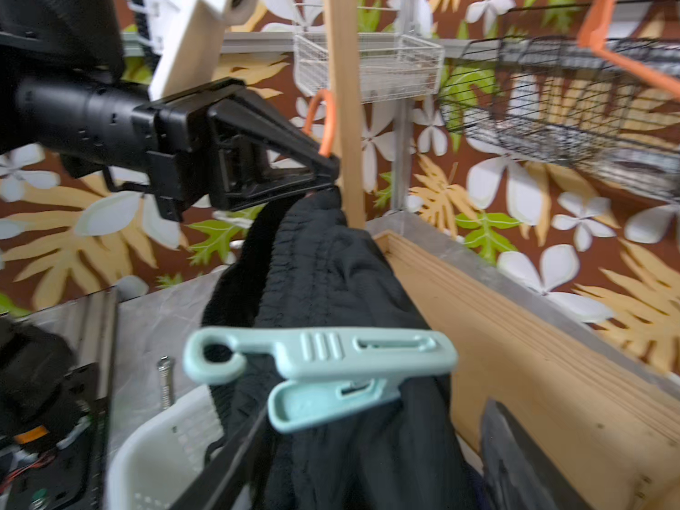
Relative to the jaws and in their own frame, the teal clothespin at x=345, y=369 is 0.012 m left, 0.019 m up and 0.004 m forward.
